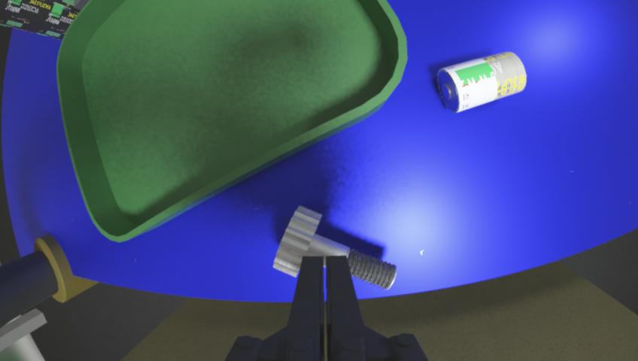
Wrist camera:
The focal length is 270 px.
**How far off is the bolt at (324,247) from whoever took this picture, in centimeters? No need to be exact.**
Looks like 14 centimeters.

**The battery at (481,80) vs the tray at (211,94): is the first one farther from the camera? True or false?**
False.

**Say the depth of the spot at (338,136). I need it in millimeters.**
Depth: 155 millimeters.

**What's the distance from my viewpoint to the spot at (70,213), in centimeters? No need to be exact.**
Looks like 20 centimeters.

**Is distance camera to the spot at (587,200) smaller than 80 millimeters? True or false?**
False.

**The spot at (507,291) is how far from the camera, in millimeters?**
I'd say 560 millimeters.

